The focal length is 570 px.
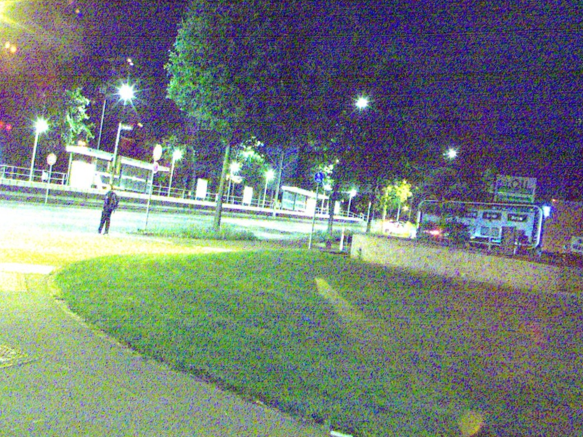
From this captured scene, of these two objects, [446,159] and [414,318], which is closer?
[414,318]

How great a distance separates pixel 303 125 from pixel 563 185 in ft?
147

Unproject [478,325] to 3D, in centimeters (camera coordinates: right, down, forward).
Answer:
(184, 103, 611)

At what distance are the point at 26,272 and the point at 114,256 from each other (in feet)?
9.66

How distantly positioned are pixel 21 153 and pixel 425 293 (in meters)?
54.6

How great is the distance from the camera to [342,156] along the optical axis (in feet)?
118

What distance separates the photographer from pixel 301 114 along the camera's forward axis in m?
24.6

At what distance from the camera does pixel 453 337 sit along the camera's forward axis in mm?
5812

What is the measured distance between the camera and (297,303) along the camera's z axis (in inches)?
255

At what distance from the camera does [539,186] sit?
62232mm

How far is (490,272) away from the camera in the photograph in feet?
26.5

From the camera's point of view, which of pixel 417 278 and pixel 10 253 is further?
pixel 10 253

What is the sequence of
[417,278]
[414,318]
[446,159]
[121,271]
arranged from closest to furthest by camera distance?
1. [414,318]
2. [417,278]
3. [121,271]
4. [446,159]

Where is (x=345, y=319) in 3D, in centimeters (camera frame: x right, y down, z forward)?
(54, 100, 608)

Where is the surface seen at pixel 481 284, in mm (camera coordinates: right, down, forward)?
(2265, 764, 7389)

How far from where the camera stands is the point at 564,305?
6.98 m

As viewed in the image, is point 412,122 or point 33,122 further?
point 33,122

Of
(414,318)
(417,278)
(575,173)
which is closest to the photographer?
(414,318)

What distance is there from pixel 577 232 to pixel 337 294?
60.5 m

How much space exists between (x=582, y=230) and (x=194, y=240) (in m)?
51.0

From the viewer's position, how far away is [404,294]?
22.4 feet

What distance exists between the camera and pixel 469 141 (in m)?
74.2

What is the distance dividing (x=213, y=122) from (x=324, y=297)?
710 inches
